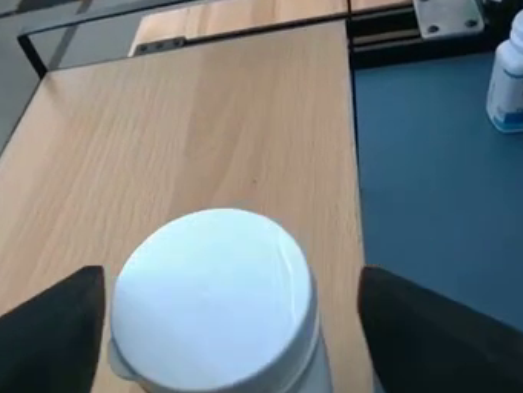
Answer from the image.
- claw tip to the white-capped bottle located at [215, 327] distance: 22 mm
